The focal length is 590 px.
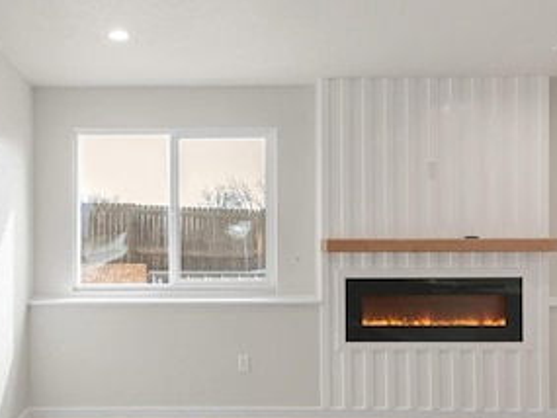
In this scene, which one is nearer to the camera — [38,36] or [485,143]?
[38,36]

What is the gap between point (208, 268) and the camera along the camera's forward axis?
4.71 meters

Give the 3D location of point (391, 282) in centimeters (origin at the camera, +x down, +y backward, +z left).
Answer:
(56, -467, -81)

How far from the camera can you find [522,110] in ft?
16.0

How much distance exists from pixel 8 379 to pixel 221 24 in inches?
101

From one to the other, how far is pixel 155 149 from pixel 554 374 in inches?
136

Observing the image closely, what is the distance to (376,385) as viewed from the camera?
4582 millimetres

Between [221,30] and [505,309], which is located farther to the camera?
[505,309]

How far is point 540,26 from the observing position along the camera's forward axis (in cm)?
375

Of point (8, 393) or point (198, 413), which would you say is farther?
point (198, 413)

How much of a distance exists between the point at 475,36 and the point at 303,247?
1.87 meters

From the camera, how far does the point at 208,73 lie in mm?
4322

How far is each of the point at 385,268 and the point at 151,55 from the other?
2.31 m

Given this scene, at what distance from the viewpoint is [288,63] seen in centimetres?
422

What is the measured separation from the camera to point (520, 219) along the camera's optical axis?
4.84 meters

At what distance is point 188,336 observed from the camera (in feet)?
14.3

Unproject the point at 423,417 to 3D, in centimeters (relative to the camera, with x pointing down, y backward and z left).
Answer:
(154, -459, -103)

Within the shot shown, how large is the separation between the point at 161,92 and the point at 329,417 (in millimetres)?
2797

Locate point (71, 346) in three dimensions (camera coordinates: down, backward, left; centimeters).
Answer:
(103, -419, 155)

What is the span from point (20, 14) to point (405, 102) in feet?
9.47

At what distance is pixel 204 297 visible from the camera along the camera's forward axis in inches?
181
